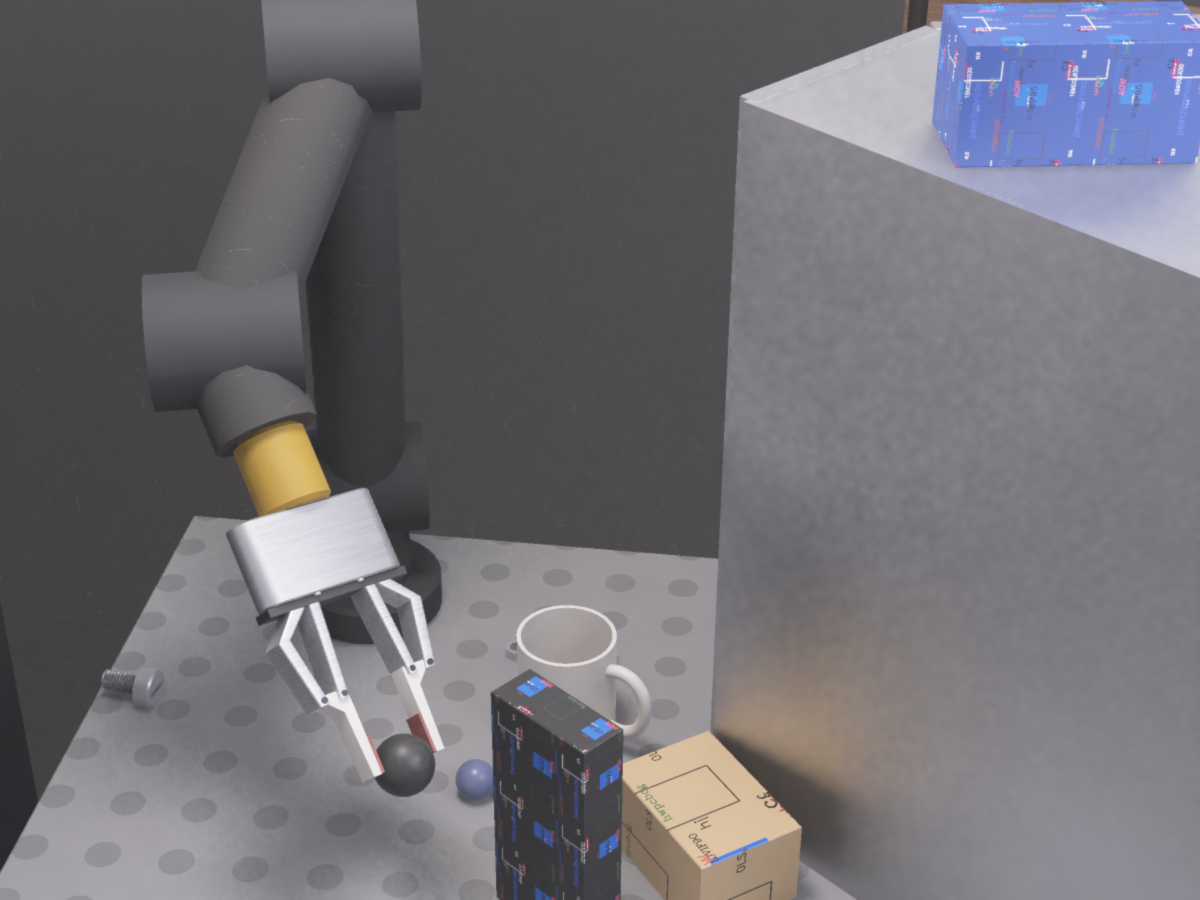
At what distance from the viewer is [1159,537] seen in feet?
3.573

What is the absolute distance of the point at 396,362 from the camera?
1.512 m

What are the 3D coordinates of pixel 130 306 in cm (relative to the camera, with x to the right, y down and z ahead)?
(-87.8, -26.9, 375.3)

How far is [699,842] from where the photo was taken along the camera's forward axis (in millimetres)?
1359

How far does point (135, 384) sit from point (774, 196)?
97.46 inches

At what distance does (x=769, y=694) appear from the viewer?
4.575ft

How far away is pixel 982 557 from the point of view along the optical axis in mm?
1193

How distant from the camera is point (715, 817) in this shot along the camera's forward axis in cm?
138.0

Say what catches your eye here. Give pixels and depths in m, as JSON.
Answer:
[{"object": "ball", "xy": [405, 765], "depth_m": 1.247}]

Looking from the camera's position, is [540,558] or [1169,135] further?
[540,558]

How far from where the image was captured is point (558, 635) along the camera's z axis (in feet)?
5.090

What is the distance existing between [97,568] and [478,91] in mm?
1968

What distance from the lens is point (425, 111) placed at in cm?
455.6

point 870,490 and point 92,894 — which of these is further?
point 92,894

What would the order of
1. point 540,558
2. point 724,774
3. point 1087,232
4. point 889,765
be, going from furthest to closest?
point 540,558 → point 724,774 → point 889,765 → point 1087,232

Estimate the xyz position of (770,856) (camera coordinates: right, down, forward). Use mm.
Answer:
(116, 278, 1370)

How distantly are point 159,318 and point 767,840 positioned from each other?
53.2 cm

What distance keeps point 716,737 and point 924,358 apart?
0.406m
